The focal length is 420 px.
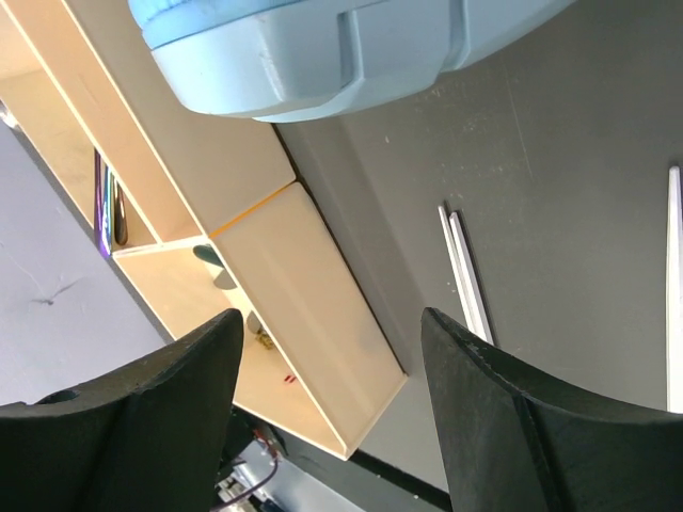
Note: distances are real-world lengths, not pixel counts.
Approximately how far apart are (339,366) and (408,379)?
72 mm

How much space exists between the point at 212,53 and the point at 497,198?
0.128 m

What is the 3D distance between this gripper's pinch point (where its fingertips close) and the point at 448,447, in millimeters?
58

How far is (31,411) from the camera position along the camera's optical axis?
0.061 meters

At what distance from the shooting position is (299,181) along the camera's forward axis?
254 mm

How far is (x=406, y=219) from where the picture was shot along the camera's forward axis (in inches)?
8.68

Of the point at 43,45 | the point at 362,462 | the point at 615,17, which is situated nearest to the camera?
the point at 615,17

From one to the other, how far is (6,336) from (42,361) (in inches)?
2.96

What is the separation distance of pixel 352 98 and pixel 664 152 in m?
0.104

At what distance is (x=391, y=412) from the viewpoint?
1.189ft

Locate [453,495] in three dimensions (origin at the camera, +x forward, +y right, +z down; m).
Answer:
(0.109, 0.029, 0.062)

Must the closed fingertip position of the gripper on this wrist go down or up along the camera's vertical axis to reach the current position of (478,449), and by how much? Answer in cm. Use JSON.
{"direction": "down", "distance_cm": 2.1}

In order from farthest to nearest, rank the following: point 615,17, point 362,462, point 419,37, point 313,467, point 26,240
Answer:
point 26,240, point 313,467, point 362,462, point 615,17, point 419,37

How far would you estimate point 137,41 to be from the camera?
0.640 ft

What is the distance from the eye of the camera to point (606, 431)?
47 millimetres

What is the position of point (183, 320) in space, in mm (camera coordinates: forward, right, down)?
(416, -158, 61)

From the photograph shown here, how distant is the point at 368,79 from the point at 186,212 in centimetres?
21.6

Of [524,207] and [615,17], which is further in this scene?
[524,207]

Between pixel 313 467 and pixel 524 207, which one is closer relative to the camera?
pixel 524 207

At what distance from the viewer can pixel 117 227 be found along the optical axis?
1.200ft

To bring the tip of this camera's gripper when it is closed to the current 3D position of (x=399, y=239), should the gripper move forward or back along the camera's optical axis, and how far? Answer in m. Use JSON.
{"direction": "forward", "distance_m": 0.083}

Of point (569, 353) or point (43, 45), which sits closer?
point (569, 353)

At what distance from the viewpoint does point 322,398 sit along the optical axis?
10.04 inches

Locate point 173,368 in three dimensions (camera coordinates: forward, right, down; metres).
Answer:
(0.091, -0.037, 0.024)

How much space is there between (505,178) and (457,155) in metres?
0.023

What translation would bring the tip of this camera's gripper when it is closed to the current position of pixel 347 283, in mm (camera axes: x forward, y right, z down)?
(126, 8, -5)

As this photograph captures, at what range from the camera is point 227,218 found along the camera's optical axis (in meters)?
0.220
